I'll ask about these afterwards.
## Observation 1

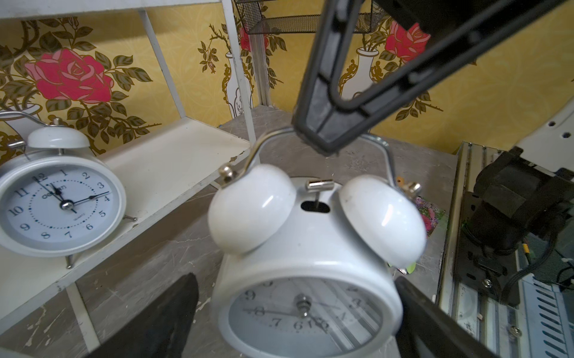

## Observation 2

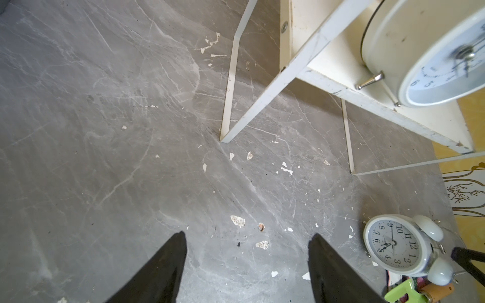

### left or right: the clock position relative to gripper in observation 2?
Right

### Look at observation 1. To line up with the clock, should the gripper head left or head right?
Left

